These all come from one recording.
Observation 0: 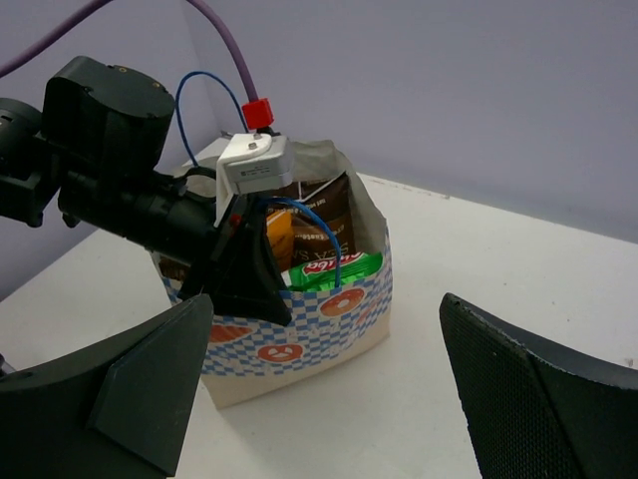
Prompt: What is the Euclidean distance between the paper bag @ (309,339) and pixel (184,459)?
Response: 26.0 cm

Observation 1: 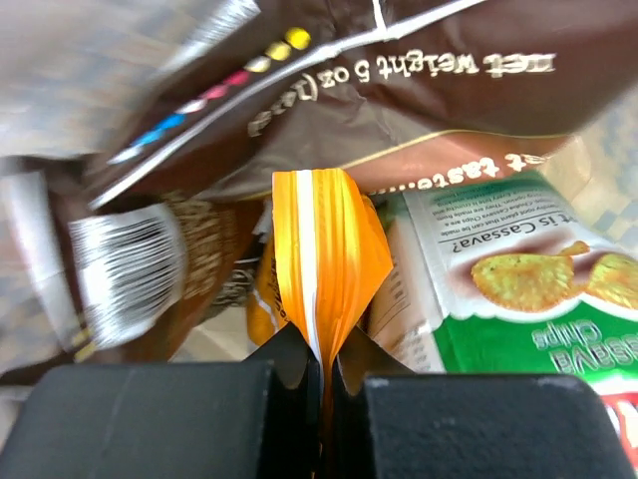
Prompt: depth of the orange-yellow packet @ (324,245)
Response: 9.3 cm

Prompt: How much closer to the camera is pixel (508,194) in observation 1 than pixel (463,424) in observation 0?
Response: 31.5 cm

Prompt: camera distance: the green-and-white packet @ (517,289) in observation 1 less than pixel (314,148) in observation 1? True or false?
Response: false

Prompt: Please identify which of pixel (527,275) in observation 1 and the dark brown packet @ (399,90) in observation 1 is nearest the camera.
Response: the dark brown packet @ (399,90) in observation 1

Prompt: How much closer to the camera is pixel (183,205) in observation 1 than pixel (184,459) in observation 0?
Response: 38.1 cm

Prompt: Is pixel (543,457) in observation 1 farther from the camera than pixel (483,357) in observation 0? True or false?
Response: false

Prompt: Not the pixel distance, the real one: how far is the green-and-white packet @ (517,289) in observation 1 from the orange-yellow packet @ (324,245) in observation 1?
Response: 9.8 cm

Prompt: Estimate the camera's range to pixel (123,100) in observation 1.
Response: 9.5 cm

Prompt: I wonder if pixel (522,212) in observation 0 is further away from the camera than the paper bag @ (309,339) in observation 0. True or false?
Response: true

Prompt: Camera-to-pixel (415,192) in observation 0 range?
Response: 84.5 cm

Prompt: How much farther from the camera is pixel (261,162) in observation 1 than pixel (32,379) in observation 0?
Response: 6.1 cm

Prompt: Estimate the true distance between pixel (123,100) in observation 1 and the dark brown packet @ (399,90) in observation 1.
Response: 7.5 cm

